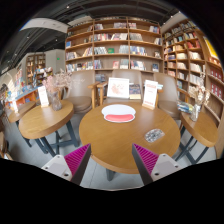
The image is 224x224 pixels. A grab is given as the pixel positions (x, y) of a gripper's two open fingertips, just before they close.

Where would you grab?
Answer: [[149, 130], [159, 139]]

